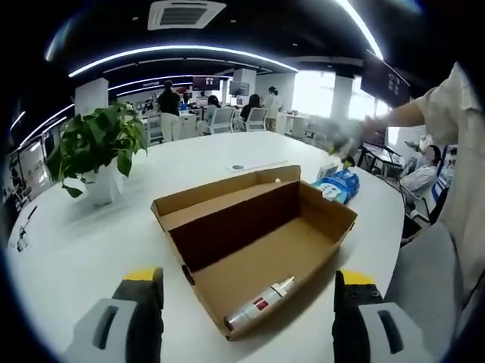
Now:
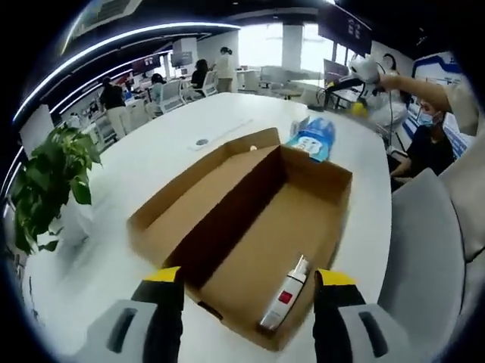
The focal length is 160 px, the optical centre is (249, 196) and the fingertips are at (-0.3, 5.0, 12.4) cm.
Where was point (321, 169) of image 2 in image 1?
[330, 207]
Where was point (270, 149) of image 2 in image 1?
[290, 182]
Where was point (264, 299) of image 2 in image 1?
[242, 303]
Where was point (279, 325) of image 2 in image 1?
[244, 325]
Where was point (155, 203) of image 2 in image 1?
[181, 198]
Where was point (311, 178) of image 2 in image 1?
[321, 215]
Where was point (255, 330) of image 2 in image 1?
[224, 324]
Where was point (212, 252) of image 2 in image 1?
[213, 248]
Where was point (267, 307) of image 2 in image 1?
[240, 307]
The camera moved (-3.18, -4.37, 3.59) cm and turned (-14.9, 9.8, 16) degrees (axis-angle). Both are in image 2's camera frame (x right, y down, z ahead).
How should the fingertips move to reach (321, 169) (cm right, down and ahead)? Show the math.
Same point in image 1: (330, 207)
Lens distortion: too large to triangulate
Depth by eye ≈ 27.7 cm
Right of the camera ≈ 13.5 cm
Down from the camera ≈ -5.1 cm
From the fingertips = (right, down, depth) − fingertips = (13.5, -5.1, 27.7) − (-0.3, 5.0, 12.4) = (13.8, -10.1, 15.3) cm
If I closed now, would that point be between the fingertips? no
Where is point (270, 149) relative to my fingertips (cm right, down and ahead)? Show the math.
Same point in image 1: (290, 182)
Lens distortion: small
With the camera's turn undone = (290, 182) rotated by (14.9, -9.8, -16) degrees = (252, 132)
Disparity in x = 252 − 270 = -18 px
Pixels from centre = 252 − 249 = 3 px
Depth = (focal length × move right − pixels from centre × move ahead) ÷ disparity = (160 × (-3.18) − 3 × 3.59) ÷ (-18) = (-508.8 − 10.77) ÷ (-18) = -519.57 ÷ (-18) = 28.9 cm
Right of the camera ≈ 3.9 cm
Down from the camera ≈ -8.8 cm
From the fingertips = (right, down, depth) − fingertips = (3.9, -8.8, 28.9) − (-0.3, 5.0, 12.4) = (4.2, -13.8, 16.5) cm
If I closed now, would that point be between the fingertips? no
